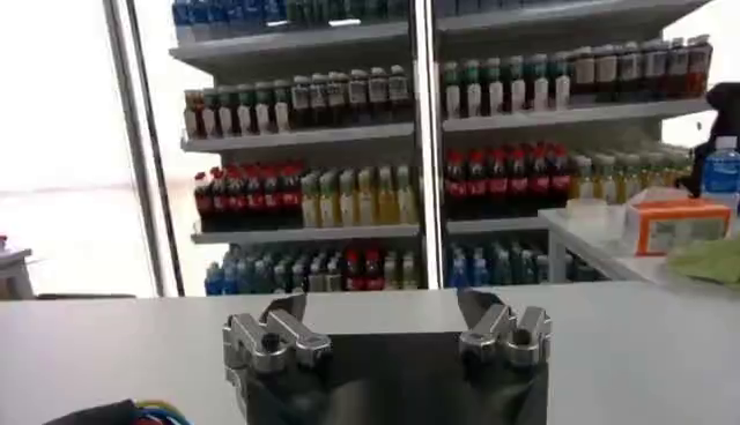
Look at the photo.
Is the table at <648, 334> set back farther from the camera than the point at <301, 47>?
No.
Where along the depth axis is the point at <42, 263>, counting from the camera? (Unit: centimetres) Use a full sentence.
The point at <42, 263> lies at roughly 237.0 centimetres from the camera.
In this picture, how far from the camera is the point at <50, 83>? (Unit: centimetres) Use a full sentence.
The point at <50, 83> appears at a camera distance of 211.6 centimetres.
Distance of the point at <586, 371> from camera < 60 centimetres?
Yes.
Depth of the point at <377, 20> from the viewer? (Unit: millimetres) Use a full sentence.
The camera is separated from the point at <377, 20> by 1355 millimetres.
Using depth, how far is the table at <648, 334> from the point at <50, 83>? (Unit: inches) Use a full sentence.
The point at <50, 83> lies at a distance from the table at <648, 334> of about 112.3 inches.
